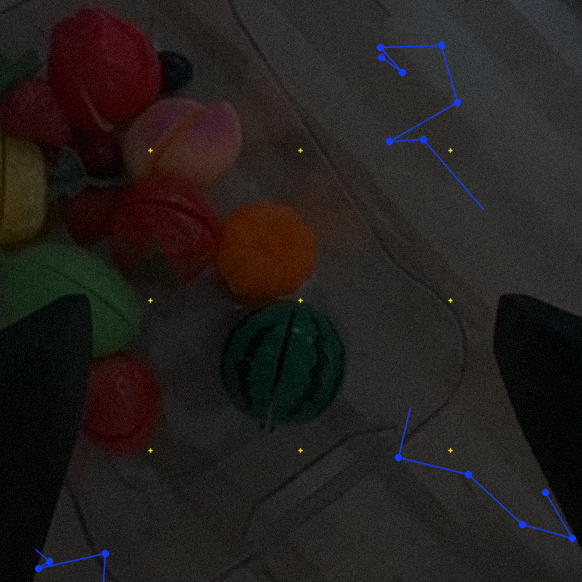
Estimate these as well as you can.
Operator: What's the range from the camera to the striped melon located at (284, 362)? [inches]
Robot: ~12.0 inches
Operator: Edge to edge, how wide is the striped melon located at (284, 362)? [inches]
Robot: ~2.4 inches
